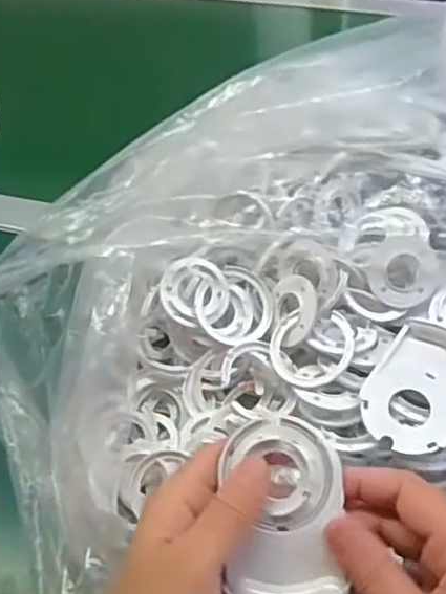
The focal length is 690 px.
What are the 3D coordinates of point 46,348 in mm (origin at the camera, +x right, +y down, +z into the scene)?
(-119, 35, 469)

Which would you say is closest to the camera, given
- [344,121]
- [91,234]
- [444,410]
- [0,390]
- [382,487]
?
[382,487]

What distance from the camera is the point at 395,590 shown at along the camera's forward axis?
0.266m

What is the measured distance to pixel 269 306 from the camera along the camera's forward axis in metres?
0.443

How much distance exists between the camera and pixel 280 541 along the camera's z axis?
30.3 cm

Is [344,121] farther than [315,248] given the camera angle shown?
Yes

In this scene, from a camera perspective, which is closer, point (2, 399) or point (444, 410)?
point (444, 410)

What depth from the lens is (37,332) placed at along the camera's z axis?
47.7cm

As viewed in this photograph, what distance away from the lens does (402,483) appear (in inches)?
11.38

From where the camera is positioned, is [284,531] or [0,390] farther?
[0,390]

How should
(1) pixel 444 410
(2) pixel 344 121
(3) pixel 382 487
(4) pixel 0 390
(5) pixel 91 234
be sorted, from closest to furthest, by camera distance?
(3) pixel 382 487, (1) pixel 444 410, (5) pixel 91 234, (4) pixel 0 390, (2) pixel 344 121

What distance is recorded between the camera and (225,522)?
288mm

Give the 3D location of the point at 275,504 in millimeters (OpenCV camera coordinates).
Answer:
(24, 93, 303)

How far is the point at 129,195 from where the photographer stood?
0.459 metres

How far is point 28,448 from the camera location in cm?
43.8

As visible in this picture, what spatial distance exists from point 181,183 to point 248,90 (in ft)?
0.254

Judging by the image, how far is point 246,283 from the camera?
17.81 inches

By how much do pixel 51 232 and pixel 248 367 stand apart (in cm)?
15.4

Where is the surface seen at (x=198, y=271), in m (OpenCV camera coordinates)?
(-0.015, -0.015, 0.434)

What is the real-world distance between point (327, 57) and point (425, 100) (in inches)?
3.73

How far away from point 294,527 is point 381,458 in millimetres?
108

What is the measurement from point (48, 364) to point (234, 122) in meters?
0.205

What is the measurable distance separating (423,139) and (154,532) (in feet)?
1.105
